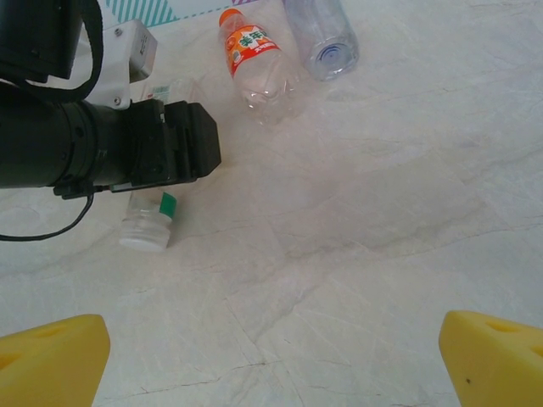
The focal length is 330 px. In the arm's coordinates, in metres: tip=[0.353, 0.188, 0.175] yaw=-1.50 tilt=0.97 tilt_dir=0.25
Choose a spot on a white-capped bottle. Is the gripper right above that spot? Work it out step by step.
White-capped bottle: at (147, 227)
Going straight down, the gripper lands at: (331, 359)
Gap right in the picture ≈ -0.135 m
Gap up in the picture ≈ 0.098 m
Picture right, in the arm's axes = (cos(yaw), sin(yaw)) = (cos(-1.50), sin(-1.50)) = (0.071, -0.997)
Picture up, in the arm's axes = (-sin(yaw), cos(yaw)) = (0.997, 0.071)
Move = gap right × picture right + gap up × picture up = -0.135 × (0.071, -0.997) + 0.098 × (0.997, 0.071) = (0.088, 0.142) m
Target = tip + move = (0.353, 0.188) + (0.088, 0.142) = (0.441, 0.330) m
Length of the move = √(0.088² + 0.142²) = 0.167 m
Lined up (within 0.02 m)? 0.167 ≥ 0.02, so no
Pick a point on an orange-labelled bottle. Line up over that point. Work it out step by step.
Orange-labelled bottle: at (253, 59)
Going straight down, the gripper lands at: (331, 359)
Gap right in the picture ≈ -0.041 m
Gap up in the picture ≈ 0.244 m
Picture right, in the arm's axes = (cos(yaw), sin(yaw)) = (cos(-1.50), sin(-1.50)) = (0.071, -0.997)
Picture up, in the arm's axes = (-sin(yaw), cos(yaw)) = (0.997, 0.071)
Move = gap right × picture right + gap up × picture up = -0.041 × (0.071, -0.997) + 0.244 × (0.997, 0.071) = (0.240, 0.058) m
Target = tip + move = (0.353, 0.188) + (0.240, 0.058) = (0.593, 0.246) m
Length of the move = √(0.240² + 0.058²) = 0.247 m
Lined up before moving (within 0.02 m)? 0.247 ≥ 0.02, so no
